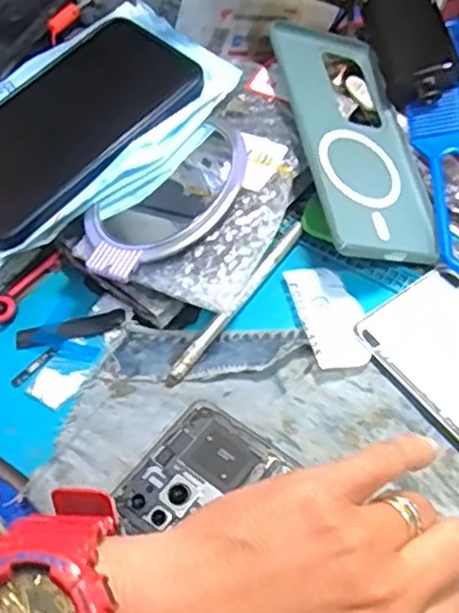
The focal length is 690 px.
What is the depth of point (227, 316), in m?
0.375
